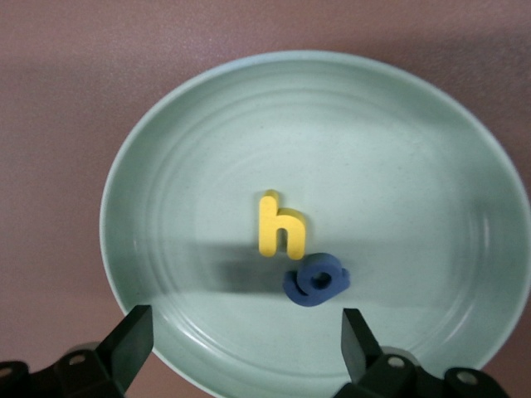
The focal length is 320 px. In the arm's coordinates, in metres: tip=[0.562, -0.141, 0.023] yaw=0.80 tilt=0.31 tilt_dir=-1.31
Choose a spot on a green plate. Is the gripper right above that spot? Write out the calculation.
Green plate: pixel (404, 188)
Where the gripper would land: (257, 293)
Gap right in the picture ≈ 0.072 m
Gap up in the picture ≈ 0.068 m
Picture right, in the arm's axes = (cos(yaw), sin(yaw)) = (cos(0.80), sin(0.80)) = (0.697, 0.717)
Picture up, in the arm's axes = (-sin(yaw), cos(yaw)) = (-0.717, 0.697)
Move = gap right · picture right + gap up · picture up = 0.072 · (0.697, 0.717) + 0.068 · (-0.717, 0.697) = (0.001, 0.099) m
New position = tip + move = (0.562, -0.141) + (0.001, 0.099) = (0.563, -0.042) m
Distance to move = √(0.001² + 0.099²) = 0.099 m
Lined up (within 0.02 m)? 0.099 ≥ 0.02, so no
